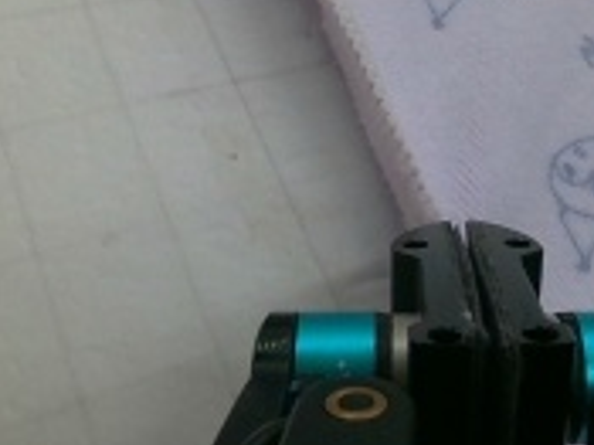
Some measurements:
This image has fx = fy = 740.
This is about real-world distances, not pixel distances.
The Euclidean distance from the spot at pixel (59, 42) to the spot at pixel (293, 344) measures three inches.
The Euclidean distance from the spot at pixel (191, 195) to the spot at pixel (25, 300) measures one inch.
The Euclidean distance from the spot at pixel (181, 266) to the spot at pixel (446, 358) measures two inches.
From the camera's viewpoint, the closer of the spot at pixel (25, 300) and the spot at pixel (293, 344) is the spot at pixel (293, 344).
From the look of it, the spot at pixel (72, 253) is five inches from the camera.
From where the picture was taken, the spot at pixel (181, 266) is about five inches away.
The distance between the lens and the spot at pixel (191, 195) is five inches.
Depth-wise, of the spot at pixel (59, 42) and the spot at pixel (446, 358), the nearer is the spot at pixel (446, 358).
